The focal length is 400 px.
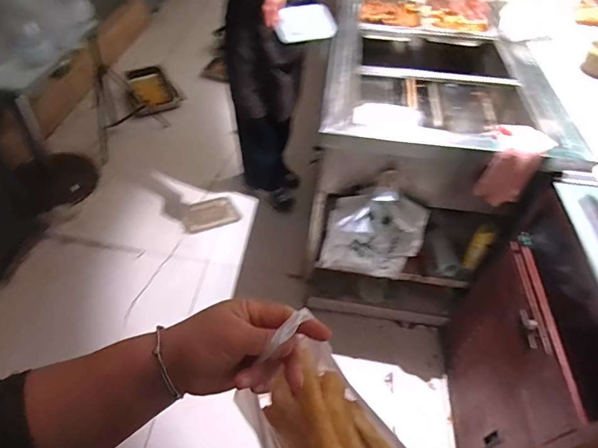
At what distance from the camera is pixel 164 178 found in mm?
1905

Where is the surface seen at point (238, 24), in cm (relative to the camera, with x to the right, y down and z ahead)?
(-22.6, -73.9, 145.6)

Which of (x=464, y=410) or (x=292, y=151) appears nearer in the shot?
(x=464, y=410)

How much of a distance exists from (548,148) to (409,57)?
2.690ft

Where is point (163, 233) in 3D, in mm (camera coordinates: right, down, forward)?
(-624, 43, 1787)

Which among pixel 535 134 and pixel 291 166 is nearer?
pixel 535 134

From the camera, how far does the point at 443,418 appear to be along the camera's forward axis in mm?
1373

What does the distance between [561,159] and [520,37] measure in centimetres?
66.6

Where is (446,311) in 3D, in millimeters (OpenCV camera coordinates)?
(542, 327, 1556)

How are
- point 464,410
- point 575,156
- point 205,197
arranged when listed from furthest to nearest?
point 205,197, point 464,410, point 575,156

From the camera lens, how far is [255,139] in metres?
1.874

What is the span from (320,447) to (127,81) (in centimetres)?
242.4

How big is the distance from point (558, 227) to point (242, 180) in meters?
1.342

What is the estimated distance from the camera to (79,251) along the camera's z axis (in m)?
1.672

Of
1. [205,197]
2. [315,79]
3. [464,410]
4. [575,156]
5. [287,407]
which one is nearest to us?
[287,407]

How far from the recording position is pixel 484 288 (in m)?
1.320

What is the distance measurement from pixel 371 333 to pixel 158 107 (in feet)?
5.386

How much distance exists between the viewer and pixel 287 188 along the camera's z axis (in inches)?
80.77

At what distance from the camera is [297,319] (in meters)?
0.351

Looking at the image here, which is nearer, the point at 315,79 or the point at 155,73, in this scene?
the point at 315,79

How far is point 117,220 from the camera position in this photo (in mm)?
1749

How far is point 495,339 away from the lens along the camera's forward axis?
1.202 meters

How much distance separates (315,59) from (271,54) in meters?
0.246
